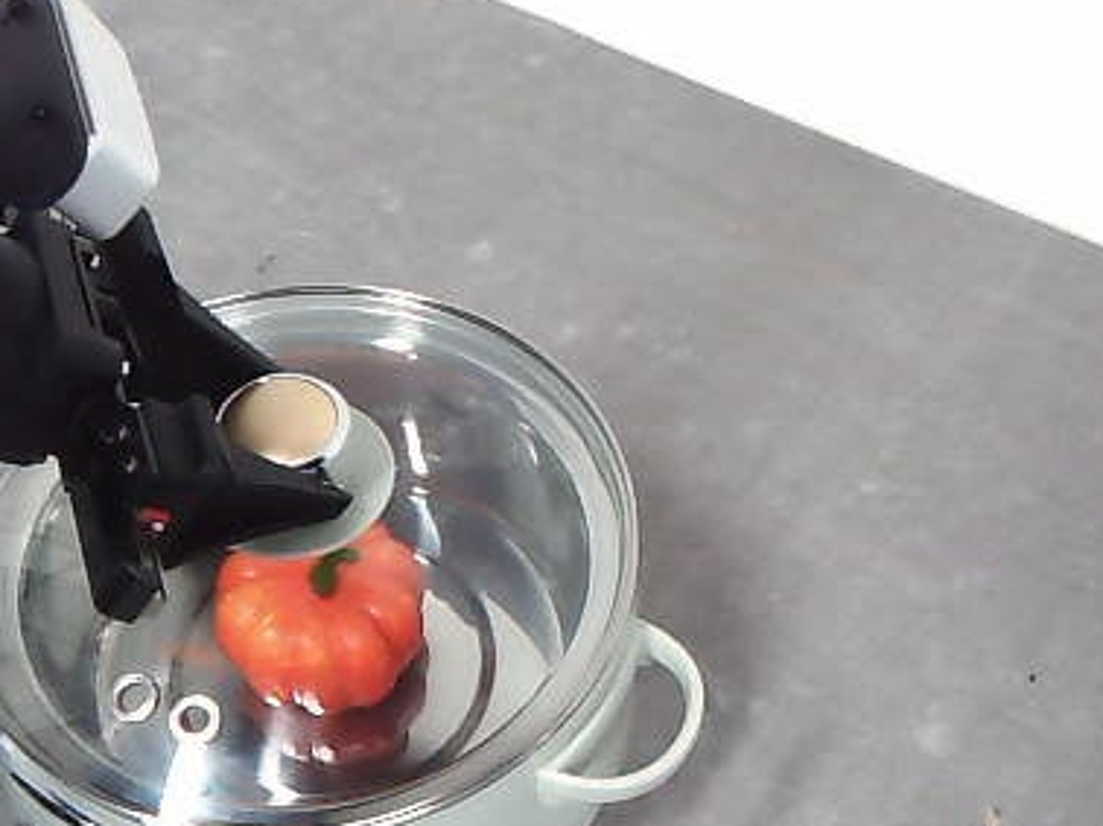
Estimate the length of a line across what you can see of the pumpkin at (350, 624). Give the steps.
True size ≈ 8.0 cm
Edges: (222, 653), (424, 608)
Apparent size = √((424 − 222)² + (653 − 608)²) = 207 px
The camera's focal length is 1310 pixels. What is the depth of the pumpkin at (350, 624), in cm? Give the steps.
Depth = focal length × true size / apparent size = 1310 × 8.0 / 207 = 50.6 cm
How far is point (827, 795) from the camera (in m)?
0.565
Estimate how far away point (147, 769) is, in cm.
42.4
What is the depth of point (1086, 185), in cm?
74.1
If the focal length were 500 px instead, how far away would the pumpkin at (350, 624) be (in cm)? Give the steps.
Depth = focal length × true size / apparent size = 500 × 8.0 / 207 = 19.3 cm
